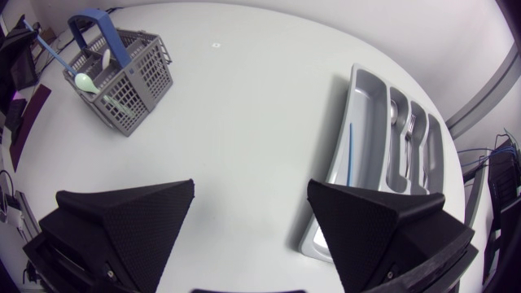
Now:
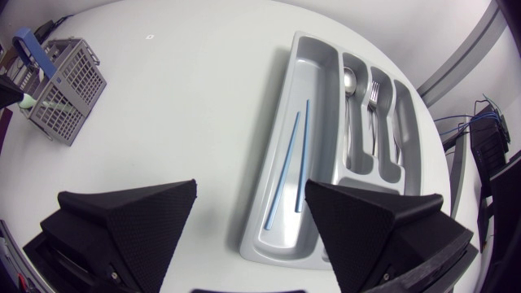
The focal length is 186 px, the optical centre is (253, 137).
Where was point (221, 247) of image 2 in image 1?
[279, 245]
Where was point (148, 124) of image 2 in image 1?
[221, 129]
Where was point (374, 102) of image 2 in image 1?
[410, 133]
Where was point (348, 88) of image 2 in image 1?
[391, 118]
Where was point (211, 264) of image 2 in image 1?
[268, 259]
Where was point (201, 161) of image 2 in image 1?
[271, 169]
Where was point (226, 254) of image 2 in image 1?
[283, 251]
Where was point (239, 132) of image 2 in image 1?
[304, 147]
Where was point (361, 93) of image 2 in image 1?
[401, 124]
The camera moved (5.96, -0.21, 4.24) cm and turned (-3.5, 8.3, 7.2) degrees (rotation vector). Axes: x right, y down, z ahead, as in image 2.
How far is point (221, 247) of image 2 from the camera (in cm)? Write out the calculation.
Same point in image 1: (279, 245)
Lens distortion: too large to triangulate
Depth ≈ 19.3 cm
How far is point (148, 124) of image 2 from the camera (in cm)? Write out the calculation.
Same point in image 1: (221, 129)
Lens distortion: too large to triangulate
Depth ≈ 24.4 cm
